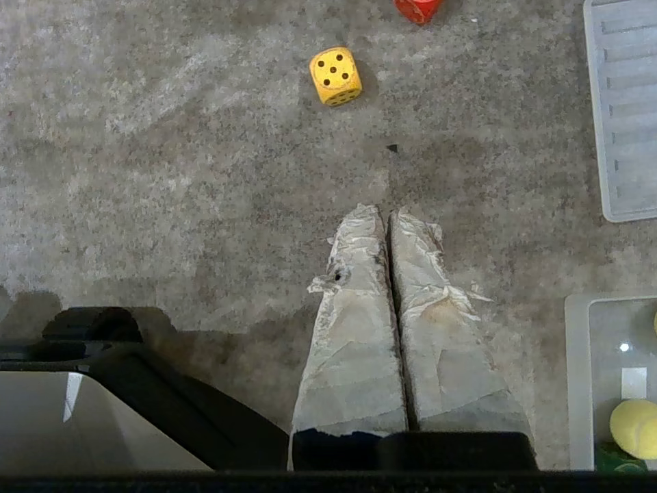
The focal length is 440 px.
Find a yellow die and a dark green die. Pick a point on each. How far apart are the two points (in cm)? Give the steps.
Yellow die: pixel (335, 76), depth: about 49.8 cm
Dark green die: pixel (619, 459), depth: about 51.7 cm
Difference in the image plane: about 55.9 cm
Depth difference = 51.7 - 49.8 = 1.9 cm
Straight-line distance = sqrt(difference in the image plane^2 + depth difference^2) = sqrt(55.9^2 + 1.9^2) = 55.9 cm
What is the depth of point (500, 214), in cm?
54.5
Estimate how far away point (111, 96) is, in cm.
56.4
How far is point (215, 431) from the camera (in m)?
0.383
